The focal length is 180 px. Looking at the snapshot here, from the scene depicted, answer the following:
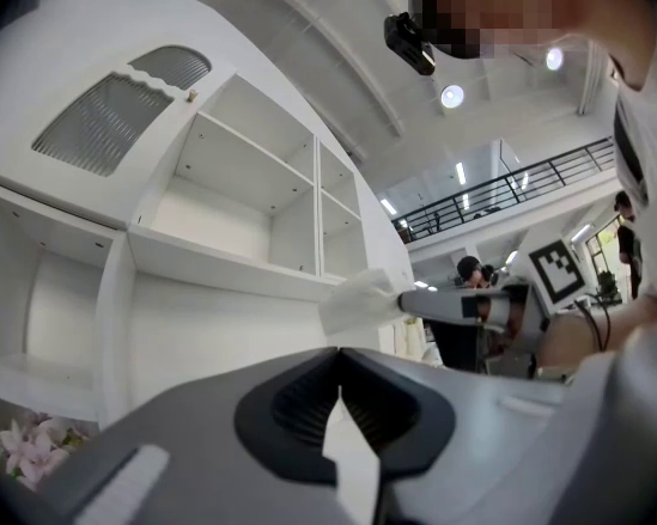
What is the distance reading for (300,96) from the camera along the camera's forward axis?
124.3 cm

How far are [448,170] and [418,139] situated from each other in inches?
56.51

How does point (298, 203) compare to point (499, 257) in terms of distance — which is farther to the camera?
point (499, 257)

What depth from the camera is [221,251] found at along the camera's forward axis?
11.24 inches

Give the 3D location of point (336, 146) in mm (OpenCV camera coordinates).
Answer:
(73, -1064, 1477)

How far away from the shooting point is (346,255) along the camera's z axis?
77.8cm

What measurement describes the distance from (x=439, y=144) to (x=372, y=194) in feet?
13.709

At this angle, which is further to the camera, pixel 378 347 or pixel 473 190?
pixel 473 190

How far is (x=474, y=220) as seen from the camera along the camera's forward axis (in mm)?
2996

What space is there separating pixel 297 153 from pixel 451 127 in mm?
5395

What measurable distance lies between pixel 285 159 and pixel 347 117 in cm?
434.4

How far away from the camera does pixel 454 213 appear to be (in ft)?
12.250

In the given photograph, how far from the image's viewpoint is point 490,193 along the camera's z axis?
11.575 feet

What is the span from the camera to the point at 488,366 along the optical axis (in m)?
0.124

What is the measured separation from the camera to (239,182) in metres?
0.509

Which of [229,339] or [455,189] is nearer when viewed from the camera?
[229,339]

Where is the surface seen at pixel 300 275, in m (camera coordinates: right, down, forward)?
(-0.063, 0.030, 0.412)

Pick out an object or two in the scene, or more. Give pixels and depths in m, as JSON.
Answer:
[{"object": "pack", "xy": [360, 298], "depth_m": 0.189}]
